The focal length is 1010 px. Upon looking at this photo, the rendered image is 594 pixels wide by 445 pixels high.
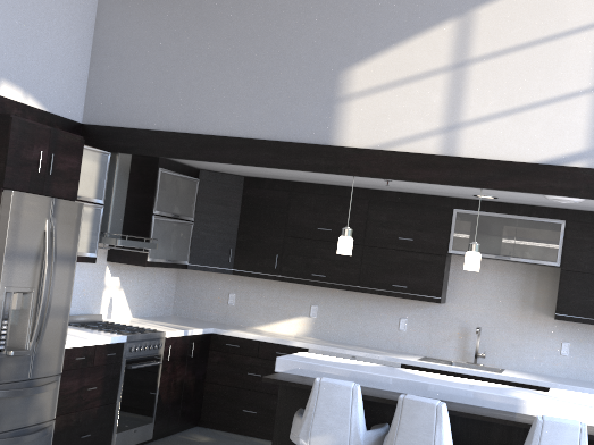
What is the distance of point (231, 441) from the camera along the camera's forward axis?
27.7ft

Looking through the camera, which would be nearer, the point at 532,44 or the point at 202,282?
the point at 532,44

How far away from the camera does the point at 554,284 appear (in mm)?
8789

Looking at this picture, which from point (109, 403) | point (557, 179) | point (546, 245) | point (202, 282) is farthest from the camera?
point (202, 282)

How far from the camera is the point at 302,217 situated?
9062 mm

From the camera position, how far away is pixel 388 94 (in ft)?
22.6

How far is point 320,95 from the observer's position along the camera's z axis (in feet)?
23.0

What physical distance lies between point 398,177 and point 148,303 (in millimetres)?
3236

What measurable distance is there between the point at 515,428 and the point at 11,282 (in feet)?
9.90

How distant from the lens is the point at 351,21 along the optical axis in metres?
7.00

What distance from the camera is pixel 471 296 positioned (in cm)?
896

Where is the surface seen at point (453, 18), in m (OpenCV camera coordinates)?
(1.03, -1.35, 6.81)

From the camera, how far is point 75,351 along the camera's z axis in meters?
6.42

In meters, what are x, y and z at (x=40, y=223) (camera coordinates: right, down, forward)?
(-1.49, 0.00, 5.75)

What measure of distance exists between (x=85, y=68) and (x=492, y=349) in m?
4.21

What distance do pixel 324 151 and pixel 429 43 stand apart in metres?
1.00

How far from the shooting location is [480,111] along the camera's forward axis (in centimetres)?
673

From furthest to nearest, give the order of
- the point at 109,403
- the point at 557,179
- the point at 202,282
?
the point at 202,282 → the point at 109,403 → the point at 557,179

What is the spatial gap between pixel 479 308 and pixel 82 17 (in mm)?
4203

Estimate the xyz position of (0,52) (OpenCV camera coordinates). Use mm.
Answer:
(-1907, -1095, 6357)

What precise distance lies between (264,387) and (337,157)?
264cm

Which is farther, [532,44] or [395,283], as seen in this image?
[395,283]

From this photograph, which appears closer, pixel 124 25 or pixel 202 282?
pixel 124 25
